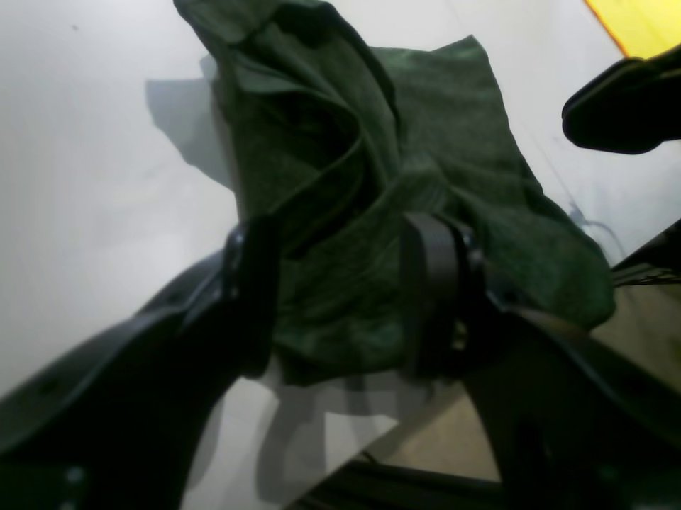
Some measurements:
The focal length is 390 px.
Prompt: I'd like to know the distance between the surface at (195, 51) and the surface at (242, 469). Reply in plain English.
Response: The actual distance between the surface at (195, 51) and the surface at (242, 469) is close to 8.5 in.

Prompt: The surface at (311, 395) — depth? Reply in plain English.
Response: The distance from the camera to the surface at (311, 395) comes out to 7.0 in.

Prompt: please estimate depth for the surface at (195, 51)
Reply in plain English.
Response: Relative to the camera, the surface at (195, 51) sits at a depth of 8.7 in.

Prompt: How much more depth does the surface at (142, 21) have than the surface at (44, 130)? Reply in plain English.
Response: How much farther the surface at (142, 21) is than the surface at (44, 130) from the camera: 1.6 in.

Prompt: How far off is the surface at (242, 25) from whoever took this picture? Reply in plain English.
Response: From where the picture was taken, the surface at (242, 25) is about 7.0 in away.

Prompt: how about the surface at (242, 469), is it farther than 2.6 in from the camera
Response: Yes

